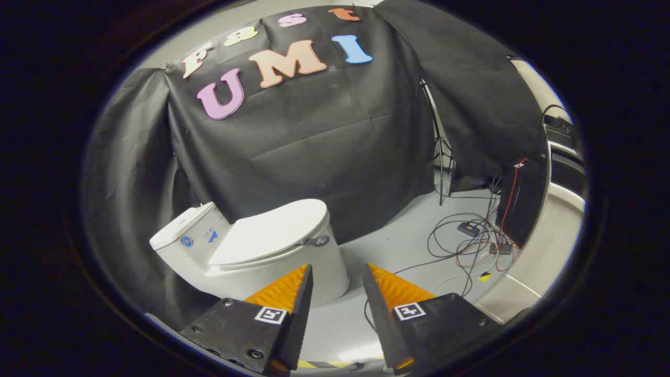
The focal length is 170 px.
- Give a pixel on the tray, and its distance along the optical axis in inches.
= No tray visible.
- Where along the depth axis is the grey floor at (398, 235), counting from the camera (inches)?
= 29.2
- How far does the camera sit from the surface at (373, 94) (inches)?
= 27.0
